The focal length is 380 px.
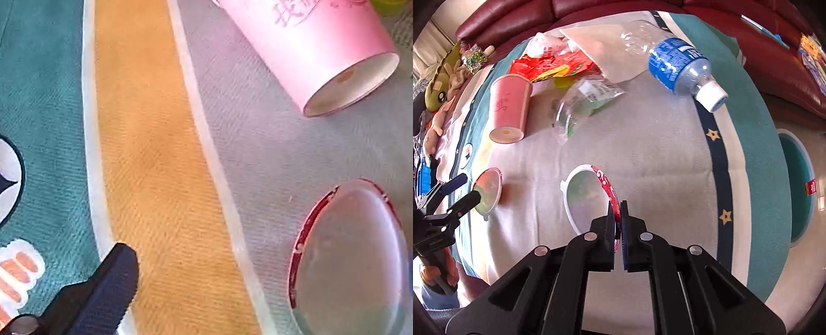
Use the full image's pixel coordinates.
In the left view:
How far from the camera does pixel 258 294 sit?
14.1cm

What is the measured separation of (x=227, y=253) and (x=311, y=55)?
85mm

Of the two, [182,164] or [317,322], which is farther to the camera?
[182,164]

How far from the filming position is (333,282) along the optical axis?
0.139 metres

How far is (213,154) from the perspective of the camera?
0.168 metres

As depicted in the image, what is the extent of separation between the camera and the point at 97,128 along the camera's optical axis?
0.563 ft

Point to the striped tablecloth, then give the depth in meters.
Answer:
(158,118), 0.175 meters

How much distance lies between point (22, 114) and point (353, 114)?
0.549 ft

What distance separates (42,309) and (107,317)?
5.8cm

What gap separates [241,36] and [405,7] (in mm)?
113

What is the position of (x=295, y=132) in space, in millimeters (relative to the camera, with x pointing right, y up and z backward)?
(42, 16, -175)

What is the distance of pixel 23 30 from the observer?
7.90 inches

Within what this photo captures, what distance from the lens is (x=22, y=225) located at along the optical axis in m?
0.149

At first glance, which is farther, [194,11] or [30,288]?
[194,11]

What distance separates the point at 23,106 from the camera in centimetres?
17.6

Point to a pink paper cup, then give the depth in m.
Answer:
(300, 13), 0.142 m

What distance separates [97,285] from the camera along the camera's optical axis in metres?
0.092

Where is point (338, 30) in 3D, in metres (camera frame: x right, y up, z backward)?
(0.051, 0.054, -0.138)

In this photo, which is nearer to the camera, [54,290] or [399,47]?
[54,290]
